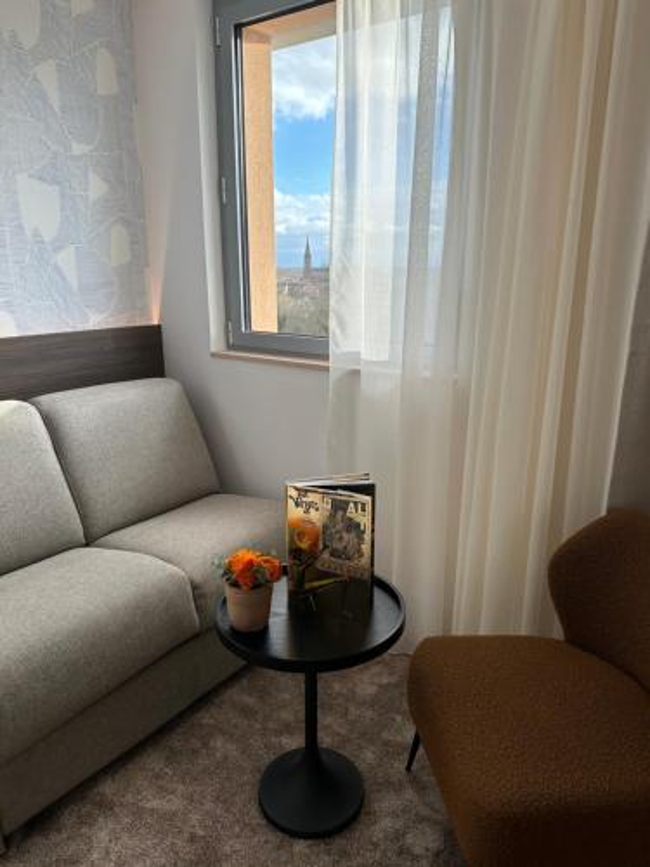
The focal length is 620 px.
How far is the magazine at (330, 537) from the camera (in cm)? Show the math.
Edge pixels: (333, 477), (333, 615)
Real size: about 33.1 cm
Apparent size = 615 - 477 = 138 px
Distance from the camera = focal length * real size / apparent size = 620 * 33.1 / 138 = 148.7 cm
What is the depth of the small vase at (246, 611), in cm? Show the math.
Edge pixels: (249, 589), (248, 633)
Real size: about 10.0 cm
Apparent size = sqrt((249 - 248)^2 + (633 - 589)^2) = 44 px
Distance from the camera = focal length * real size / apparent size = 620 * 10.0 / 44 = 140.9 cm
